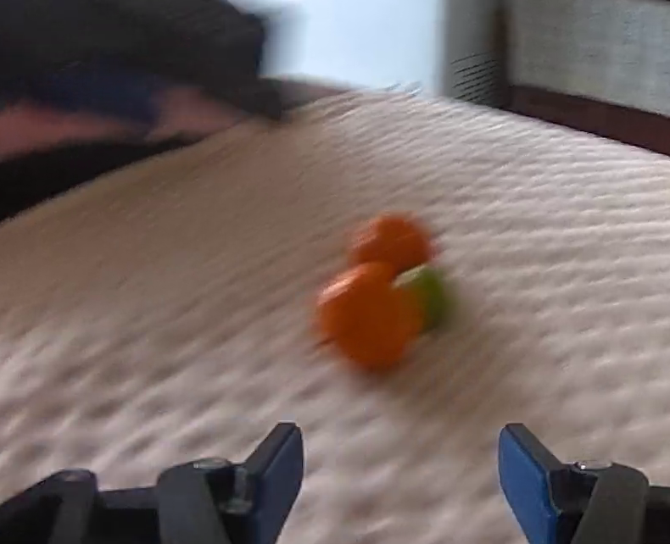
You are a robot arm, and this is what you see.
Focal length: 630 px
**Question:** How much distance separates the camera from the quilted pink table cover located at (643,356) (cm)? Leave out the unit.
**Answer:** 24.4

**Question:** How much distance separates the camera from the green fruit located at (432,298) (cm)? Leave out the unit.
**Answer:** 25.6

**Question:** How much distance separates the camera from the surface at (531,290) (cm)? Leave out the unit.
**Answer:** 29.1

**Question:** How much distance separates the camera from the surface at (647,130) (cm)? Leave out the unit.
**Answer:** 159.4

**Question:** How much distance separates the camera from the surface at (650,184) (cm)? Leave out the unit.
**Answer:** 40.3

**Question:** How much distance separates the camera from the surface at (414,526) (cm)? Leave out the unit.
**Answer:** 17.8

